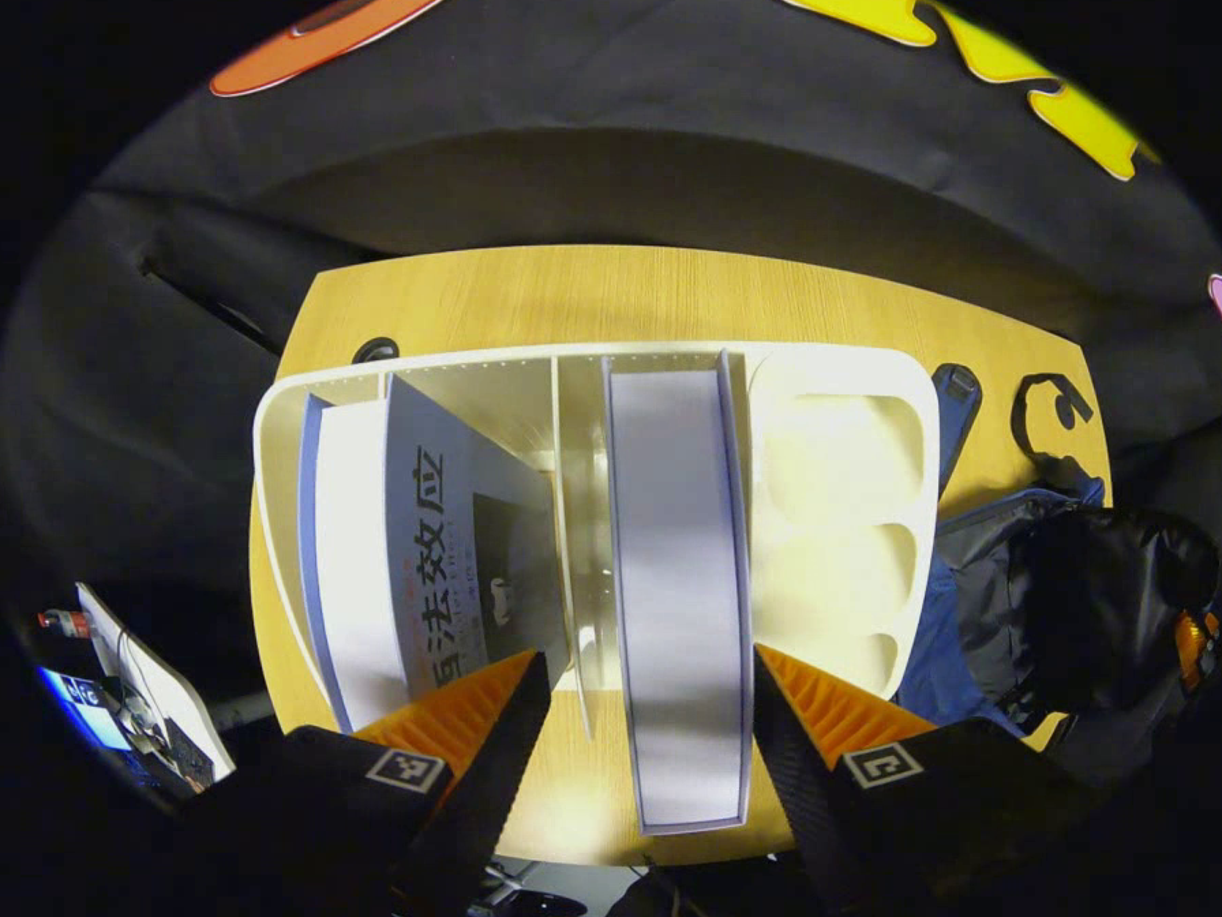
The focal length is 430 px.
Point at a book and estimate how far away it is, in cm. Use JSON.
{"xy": [681, 543], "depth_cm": 10.8}
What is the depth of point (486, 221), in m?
0.335
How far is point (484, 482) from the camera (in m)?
0.181
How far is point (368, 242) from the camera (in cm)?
33.5
